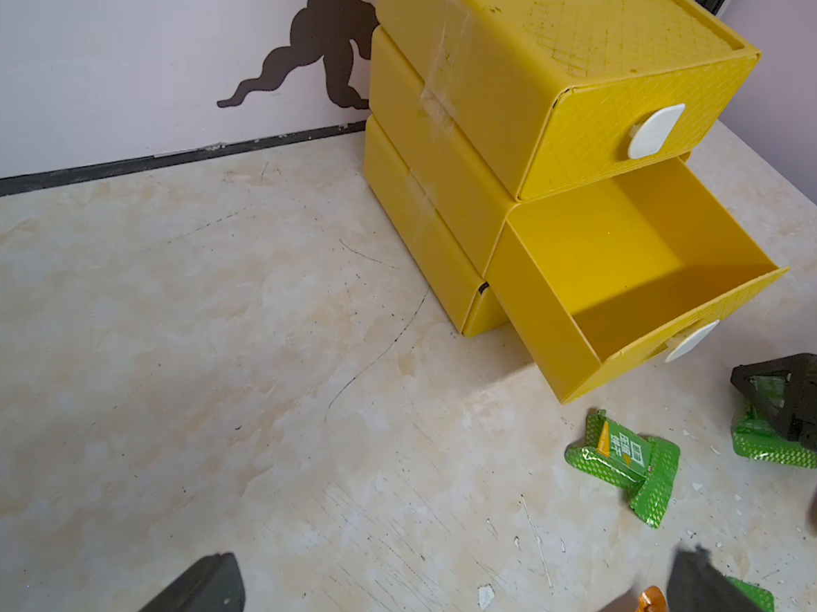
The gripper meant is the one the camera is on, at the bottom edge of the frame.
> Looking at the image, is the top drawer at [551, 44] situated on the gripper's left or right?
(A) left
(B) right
B
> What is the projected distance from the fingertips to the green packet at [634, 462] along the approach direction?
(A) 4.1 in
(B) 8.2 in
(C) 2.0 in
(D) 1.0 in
B
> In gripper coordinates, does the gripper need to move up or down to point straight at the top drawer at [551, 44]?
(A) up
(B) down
A
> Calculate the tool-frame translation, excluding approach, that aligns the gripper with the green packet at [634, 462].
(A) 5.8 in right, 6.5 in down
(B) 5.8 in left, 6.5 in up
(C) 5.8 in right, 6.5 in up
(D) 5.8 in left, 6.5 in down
A
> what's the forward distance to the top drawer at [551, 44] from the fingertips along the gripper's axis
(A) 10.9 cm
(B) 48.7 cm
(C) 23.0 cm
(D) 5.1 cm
C
